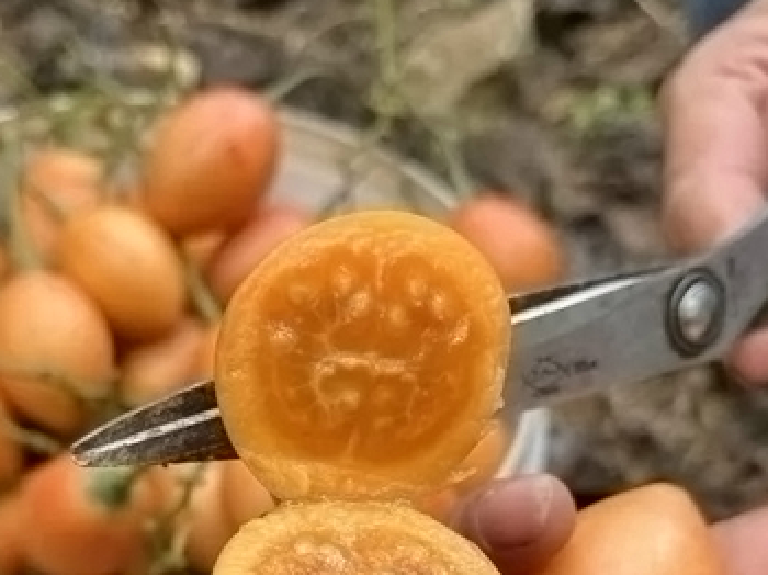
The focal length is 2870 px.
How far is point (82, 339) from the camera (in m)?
0.510
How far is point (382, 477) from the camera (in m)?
0.379
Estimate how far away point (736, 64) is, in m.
0.513
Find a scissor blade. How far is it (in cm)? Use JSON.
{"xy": [536, 371], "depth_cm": 40.8}
